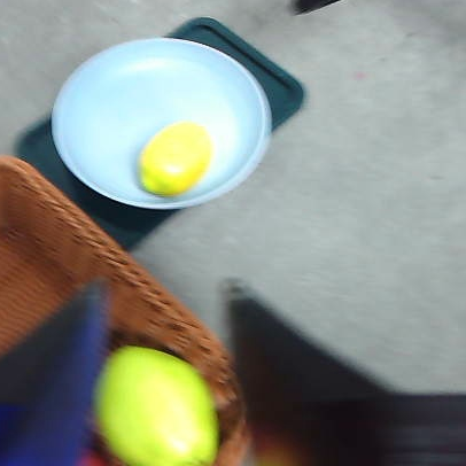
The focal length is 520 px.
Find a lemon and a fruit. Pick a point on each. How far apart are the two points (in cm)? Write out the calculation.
Lemon: pixel (176, 156), depth ≈ 44.2 cm
Fruit: pixel (156, 413), depth ≈ 31.0 cm
Offset across the image ≈ 16.2 cm
Depth offset = 44.2 − 31.0 = 13.2 cm
Straight-line distance = √(offset across the image² + depth offset²) = √(16.2² + 13.2²) = 20.9 cm
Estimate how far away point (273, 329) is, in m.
0.101
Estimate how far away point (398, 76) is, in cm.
55.0
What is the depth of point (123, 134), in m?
0.510
